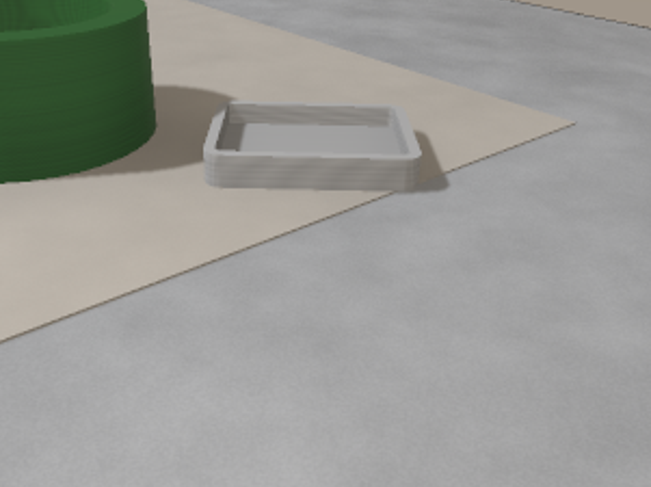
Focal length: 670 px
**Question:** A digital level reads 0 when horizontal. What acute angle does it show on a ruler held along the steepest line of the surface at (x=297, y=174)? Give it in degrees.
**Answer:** 90°

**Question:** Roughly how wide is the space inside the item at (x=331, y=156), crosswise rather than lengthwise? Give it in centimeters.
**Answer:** 4.8 cm

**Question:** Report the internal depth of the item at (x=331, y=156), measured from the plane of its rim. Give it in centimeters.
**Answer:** 0.8 cm

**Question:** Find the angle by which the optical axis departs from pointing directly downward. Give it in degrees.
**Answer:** 59°

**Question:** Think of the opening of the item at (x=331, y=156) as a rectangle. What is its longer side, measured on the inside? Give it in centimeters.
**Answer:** 6.7 cm

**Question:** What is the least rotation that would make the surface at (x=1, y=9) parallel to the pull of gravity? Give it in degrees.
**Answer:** 0°

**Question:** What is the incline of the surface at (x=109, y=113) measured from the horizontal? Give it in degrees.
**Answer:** 90°

